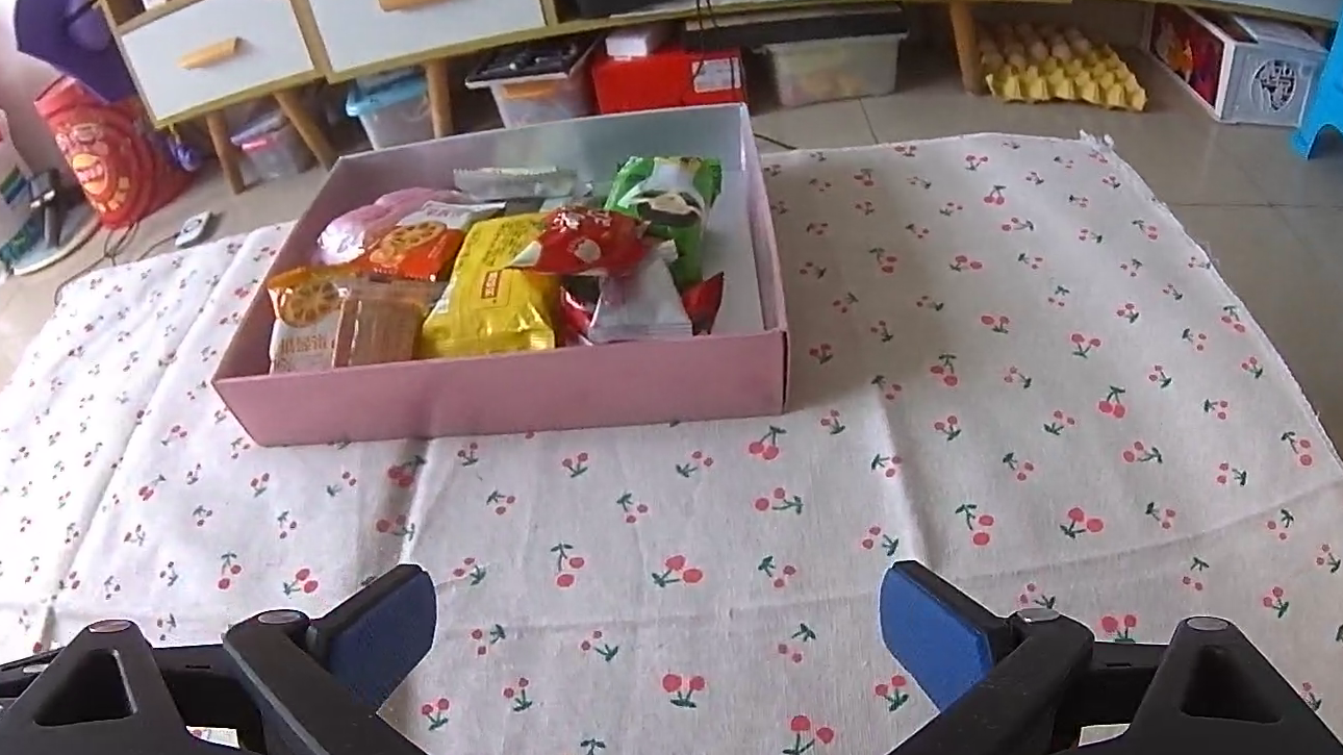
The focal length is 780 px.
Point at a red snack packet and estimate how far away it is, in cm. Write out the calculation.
Pixel: (579, 238)
Opposite edges: (534, 240), (645, 243)
Apparent size = sqrt((645 - 534)^2 + (243 - 240)^2) = 111 px
True size: about 4.4 cm
Distance = focal length * true size / apparent size = 780 * 4.4 / 111 = 30.9 cm
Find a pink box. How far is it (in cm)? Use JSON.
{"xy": [723, 375], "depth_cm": 29.8}
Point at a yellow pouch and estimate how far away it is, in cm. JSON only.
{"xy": [491, 309], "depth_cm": 30.8}
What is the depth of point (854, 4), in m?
1.009
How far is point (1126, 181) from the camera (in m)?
0.382
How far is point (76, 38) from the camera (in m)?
1.023
